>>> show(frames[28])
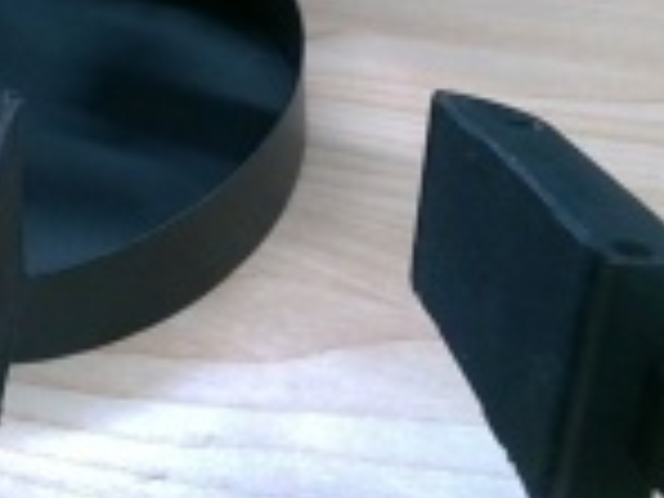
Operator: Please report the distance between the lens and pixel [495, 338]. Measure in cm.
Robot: ~9.4 cm
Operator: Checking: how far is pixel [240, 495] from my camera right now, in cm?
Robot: ~19.7 cm
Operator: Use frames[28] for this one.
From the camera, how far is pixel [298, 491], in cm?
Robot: ~19.9 cm
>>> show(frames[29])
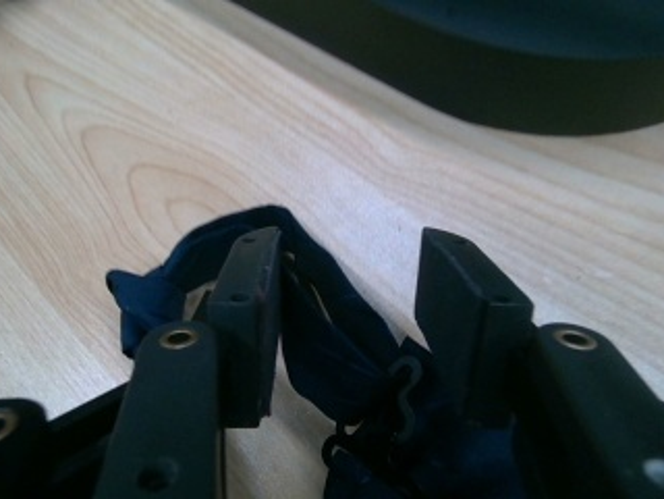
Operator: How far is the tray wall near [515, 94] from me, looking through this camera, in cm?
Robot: ~13.2 cm
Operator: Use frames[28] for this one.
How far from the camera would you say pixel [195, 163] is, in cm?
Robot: ~25.2 cm
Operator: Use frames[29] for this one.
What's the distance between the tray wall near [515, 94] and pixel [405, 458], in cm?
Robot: ~10.4 cm
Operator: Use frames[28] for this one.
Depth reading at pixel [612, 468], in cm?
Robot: ~8.6 cm
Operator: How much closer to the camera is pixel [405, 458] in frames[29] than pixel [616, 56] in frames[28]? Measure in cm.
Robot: 19.9 cm
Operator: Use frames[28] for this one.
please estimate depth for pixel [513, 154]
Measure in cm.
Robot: ~9.1 cm
